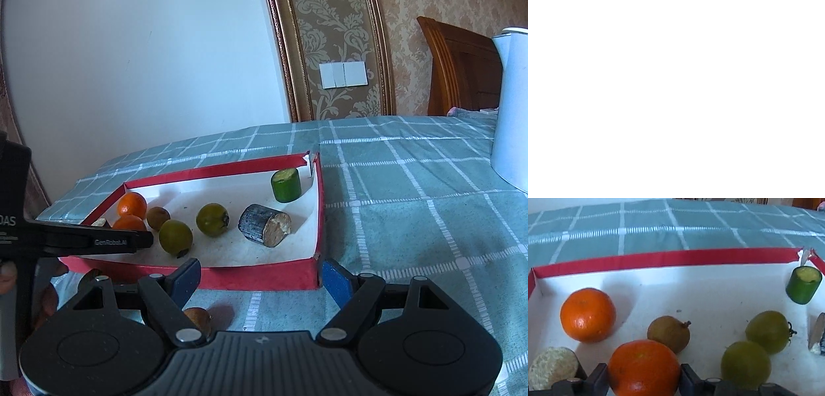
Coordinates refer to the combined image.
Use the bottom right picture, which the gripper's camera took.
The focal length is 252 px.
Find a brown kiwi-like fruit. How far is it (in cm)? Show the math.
Pixel: (668, 333)
Opposite edges: (652, 321), (689, 341)
Span in pixels = sqrt((689 - 652)**2 + (341 - 321)**2) = 42 px
Real span ~ 3.1 cm
Distance = focal length * real span / span in pixels = 252 * 3.1 / 42 = 18.6 cm
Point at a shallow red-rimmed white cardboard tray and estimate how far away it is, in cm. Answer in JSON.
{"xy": [668, 256], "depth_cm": 25.0}
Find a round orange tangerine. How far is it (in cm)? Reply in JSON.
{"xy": [643, 372], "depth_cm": 12.7}
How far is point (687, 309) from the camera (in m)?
0.228
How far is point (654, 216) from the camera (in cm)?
42.9
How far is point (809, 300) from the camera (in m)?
0.228
